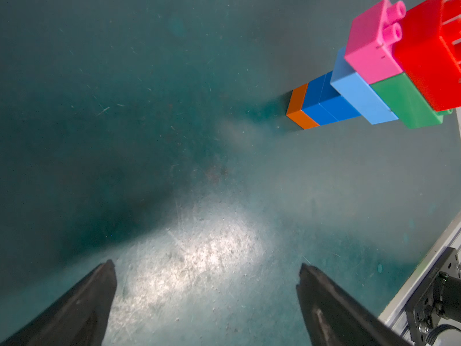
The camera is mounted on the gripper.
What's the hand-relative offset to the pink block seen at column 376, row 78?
Right 11.1cm, then up 8.0cm, then forward 7.6cm
